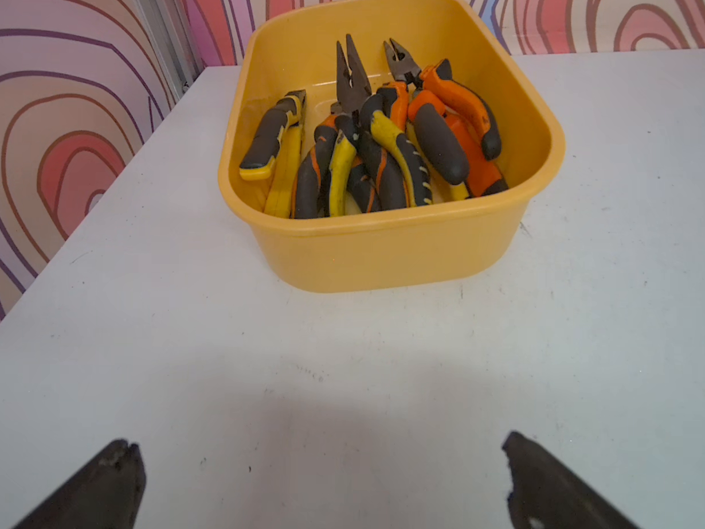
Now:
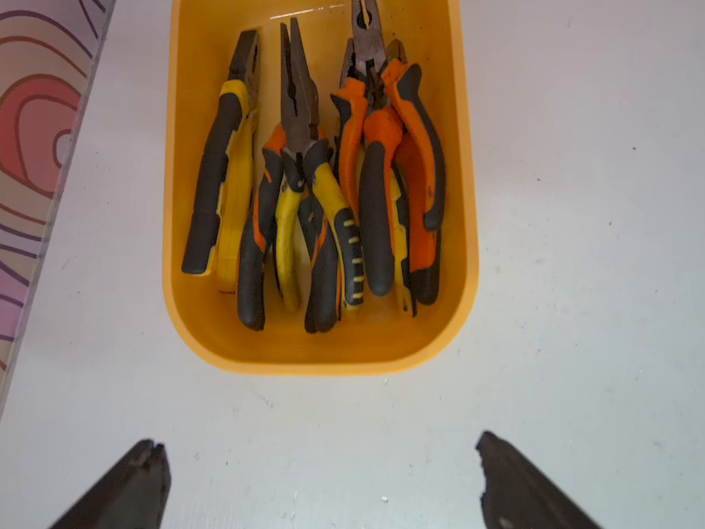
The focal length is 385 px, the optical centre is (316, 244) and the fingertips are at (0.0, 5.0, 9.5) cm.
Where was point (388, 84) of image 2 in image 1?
[427, 76]
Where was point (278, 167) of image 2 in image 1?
[332, 132]
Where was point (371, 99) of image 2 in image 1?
[414, 87]
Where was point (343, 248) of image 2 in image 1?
[407, 159]
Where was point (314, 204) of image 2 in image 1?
[368, 151]
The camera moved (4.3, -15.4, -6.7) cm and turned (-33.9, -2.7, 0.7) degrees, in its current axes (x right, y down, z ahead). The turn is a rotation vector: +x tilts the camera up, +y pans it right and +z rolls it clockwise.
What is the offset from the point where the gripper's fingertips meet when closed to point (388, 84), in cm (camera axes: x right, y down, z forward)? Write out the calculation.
Same point in image 1: (427, 76)
Lens distortion: small
Corrected for the turn = (427, 76) rotated by (33.9, 2.7, -0.7) degrees = (530, -375)
Disparity in y = -375 - 84 = -459 px
Pixels from centre = -375 - 244 = -619 px
Depth = (focal length * move down - pixels from centre * move ahead) / disparity = (385 * (-15.4) - (-619) * (-6.7)) / (-459) = (-5929 - 4147.3) / (-459) = -10076.3 / (-459) = 22.0 cm
Right of the camera ≈ 4.1 cm
Down from the camera ≈ -8.6 cm
Offset = (right, down, depth) - fingertips = (4.1, -8.6, 22.0) - (0.0, 5.0, 9.5) = (4.1, -13.6, 12.5) cm
Between the fingers? no
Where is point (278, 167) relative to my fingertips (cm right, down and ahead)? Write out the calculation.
Same point in image 1: (332, 132)
Lens distortion: small
Corrected for the turn = (332, 132) rotated by (33.9, 2.7, -0.7) degrees = (359, -219)
Disparity in y = -219 - 167 = -386 px
Pixels from centre = -219 - 244 = -463 px
Depth = (focal length * move down - pixels from centre * move ahead) / disparity = (385 * (-15.4) - (-463) * (-6.7)) / (-386) = (-5929 - 3102.1) / (-386) = -9031.1 / (-386) = 23.4 cm
Right of the camera ≈ -2.3 cm
Down from the camera ≈ -4.4 cm
Offset = (right, down, depth) - fingertips = (-2.3, -4.4, 23.4) - (0.0, 5.0, 9.5) = (-2.3, -9.4, 13.9) cm
Between the fingers? no
